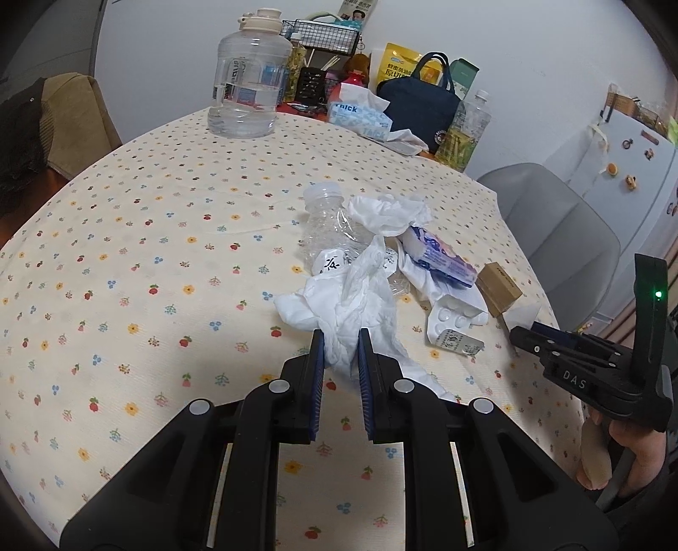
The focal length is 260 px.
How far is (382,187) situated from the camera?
342 mm

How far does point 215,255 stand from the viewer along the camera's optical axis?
17.9 centimetres

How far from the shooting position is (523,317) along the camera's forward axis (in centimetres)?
21.3

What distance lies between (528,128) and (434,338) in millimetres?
1150

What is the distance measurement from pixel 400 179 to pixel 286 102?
0.497m

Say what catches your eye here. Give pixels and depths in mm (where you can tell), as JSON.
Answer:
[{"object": "flowered tablecloth", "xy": [126, 254], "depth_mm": 151}, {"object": "crumpled white tissue", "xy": [351, 296], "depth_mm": 140}, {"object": "crushed clear bottle", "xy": [326, 237]}]

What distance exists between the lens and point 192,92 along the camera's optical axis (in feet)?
2.587

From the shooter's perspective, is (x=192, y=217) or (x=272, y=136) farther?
(x=272, y=136)

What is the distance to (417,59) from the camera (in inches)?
22.25

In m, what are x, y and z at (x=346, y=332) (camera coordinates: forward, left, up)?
(0.128, -0.004, -0.030)

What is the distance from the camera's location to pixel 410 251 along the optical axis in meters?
0.198

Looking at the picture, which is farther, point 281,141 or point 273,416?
point 281,141

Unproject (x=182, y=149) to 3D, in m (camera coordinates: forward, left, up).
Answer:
(0.282, 0.215, 0.167)

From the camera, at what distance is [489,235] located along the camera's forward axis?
353 mm

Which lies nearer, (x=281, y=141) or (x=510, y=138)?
(x=281, y=141)

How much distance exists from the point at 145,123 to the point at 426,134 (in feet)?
4.212

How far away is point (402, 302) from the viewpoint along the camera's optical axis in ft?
0.653

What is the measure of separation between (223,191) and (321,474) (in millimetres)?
252
